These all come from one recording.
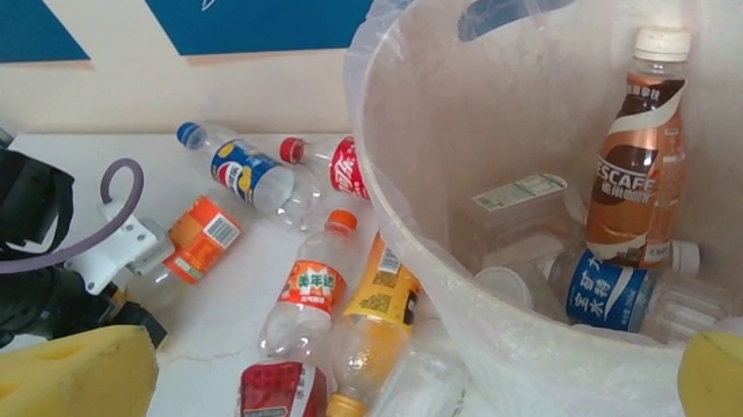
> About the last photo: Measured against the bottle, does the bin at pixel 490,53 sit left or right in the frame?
left
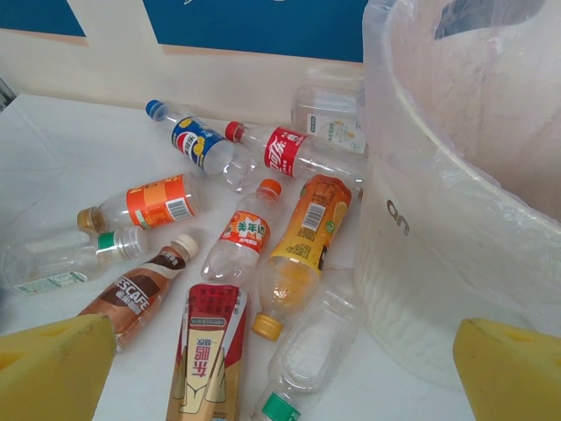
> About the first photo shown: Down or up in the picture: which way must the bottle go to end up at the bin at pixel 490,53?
up
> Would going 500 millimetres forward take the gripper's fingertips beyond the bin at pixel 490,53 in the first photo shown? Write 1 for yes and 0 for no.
1
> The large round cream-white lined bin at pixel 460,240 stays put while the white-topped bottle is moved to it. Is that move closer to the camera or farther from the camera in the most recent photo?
closer
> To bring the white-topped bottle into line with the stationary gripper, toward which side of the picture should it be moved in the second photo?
right
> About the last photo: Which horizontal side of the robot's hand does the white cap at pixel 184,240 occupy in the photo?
left
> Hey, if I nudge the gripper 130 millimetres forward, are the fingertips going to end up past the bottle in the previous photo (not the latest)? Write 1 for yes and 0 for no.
0
